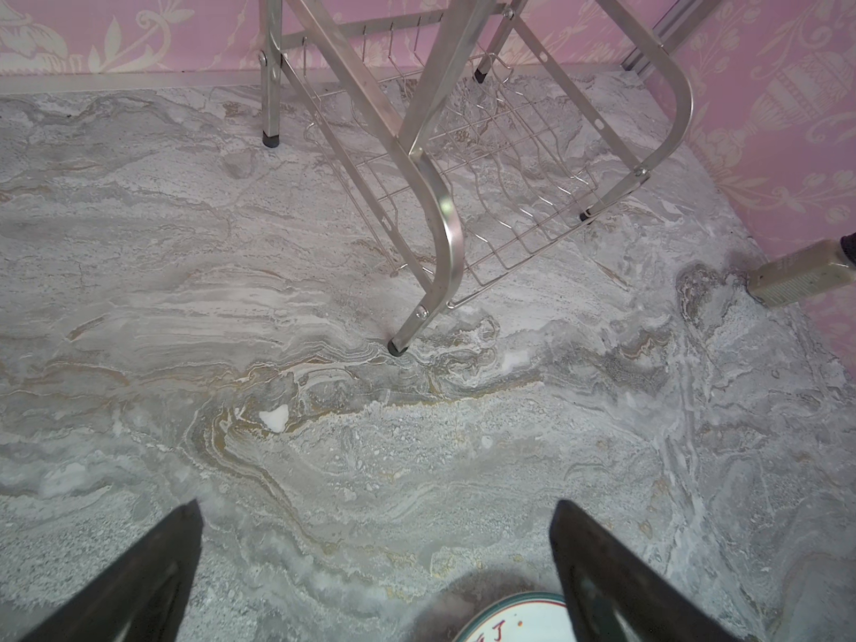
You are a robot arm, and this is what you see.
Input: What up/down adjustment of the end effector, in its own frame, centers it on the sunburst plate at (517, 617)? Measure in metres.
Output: You'd move 0.203 m down.
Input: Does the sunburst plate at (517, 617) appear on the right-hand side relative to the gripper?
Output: Yes.
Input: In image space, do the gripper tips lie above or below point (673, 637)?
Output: In the photo, the gripper tips are above point (673, 637).
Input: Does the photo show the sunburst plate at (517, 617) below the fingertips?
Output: Yes.
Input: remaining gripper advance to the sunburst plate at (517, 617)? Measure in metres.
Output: Roughly 0.075 m ahead of the tips.
